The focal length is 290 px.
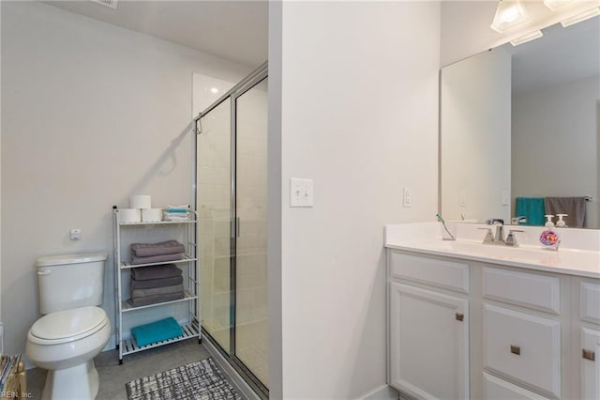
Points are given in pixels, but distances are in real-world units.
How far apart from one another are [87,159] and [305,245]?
1.94 m

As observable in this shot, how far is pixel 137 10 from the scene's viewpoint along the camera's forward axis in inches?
83.0

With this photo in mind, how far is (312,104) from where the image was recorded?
1.27 meters

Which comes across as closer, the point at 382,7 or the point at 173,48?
the point at 382,7

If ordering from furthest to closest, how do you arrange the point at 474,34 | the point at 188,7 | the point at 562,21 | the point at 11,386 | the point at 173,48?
the point at 173,48 > the point at 188,7 > the point at 474,34 > the point at 562,21 > the point at 11,386

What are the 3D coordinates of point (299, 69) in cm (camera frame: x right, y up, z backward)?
(0, 55, -122)

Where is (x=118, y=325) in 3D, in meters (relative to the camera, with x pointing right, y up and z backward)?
(-1.36, -0.94, -2.14)

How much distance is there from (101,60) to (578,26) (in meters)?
3.03

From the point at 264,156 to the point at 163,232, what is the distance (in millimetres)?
1368

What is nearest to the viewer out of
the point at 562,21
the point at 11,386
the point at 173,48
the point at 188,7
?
the point at 11,386

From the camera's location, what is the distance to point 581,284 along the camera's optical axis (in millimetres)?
963

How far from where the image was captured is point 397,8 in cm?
166

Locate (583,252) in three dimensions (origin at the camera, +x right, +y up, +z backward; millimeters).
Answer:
(1337, -245, -1351)

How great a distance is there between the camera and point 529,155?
5.06ft

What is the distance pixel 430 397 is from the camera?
1333 millimetres

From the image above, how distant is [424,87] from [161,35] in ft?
7.04

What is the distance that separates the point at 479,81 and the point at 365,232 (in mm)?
1223

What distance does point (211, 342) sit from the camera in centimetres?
220

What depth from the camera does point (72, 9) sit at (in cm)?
209

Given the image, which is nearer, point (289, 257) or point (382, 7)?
point (289, 257)

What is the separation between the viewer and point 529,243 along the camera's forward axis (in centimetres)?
153

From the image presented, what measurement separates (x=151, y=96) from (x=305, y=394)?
2.44 m
